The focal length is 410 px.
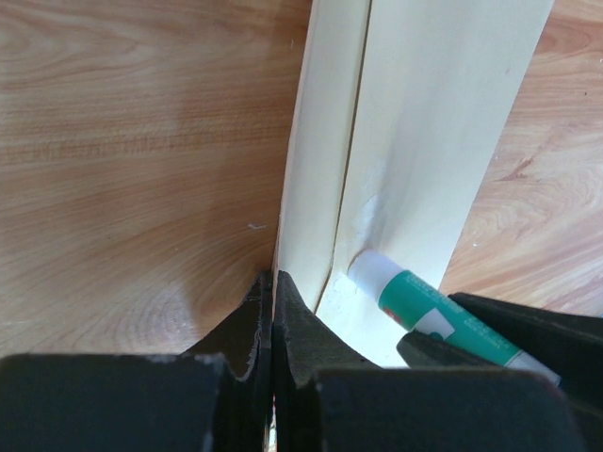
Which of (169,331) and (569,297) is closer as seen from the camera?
(169,331)

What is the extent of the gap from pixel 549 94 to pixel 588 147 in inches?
2.88

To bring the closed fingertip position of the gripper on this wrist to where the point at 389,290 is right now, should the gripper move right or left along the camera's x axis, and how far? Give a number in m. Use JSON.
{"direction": "right", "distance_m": 0.044}

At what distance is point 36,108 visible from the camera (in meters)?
0.087

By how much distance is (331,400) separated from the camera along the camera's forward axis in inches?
1.26

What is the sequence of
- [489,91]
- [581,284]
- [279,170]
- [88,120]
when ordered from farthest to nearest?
[581,284] → [489,91] → [279,170] → [88,120]

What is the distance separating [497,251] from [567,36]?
0.118 meters

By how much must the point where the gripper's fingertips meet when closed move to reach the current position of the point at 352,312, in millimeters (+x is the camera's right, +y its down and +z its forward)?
(34, 21, 40)

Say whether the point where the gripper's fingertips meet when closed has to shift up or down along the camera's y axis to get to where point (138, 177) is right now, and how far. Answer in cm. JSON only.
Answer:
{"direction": "up", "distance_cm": 3.2}

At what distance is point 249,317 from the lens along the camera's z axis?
0.098 m

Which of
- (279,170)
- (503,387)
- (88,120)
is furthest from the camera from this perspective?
(279,170)

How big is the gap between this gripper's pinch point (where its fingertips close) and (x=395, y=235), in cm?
6.2

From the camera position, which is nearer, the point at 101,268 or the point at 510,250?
the point at 101,268

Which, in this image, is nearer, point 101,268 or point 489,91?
point 101,268

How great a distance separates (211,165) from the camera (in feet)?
0.387

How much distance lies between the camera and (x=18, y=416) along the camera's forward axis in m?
0.029

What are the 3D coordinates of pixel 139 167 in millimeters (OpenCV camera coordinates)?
(-43, -16, 106)

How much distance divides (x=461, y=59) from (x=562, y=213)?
17.4 cm

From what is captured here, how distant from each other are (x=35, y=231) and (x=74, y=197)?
0.043 ft

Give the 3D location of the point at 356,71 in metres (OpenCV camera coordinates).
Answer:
(0.017, -0.049, 0.130)

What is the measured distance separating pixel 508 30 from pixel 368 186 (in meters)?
0.080

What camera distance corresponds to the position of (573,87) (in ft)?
0.677

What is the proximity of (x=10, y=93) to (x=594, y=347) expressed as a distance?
0.161 m

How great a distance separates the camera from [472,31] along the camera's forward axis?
149 mm

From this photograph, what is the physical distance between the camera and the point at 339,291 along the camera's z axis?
0.580 feet

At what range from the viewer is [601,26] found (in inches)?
7.65

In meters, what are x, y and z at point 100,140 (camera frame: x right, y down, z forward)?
(-0.050, -0.021, 0.098)
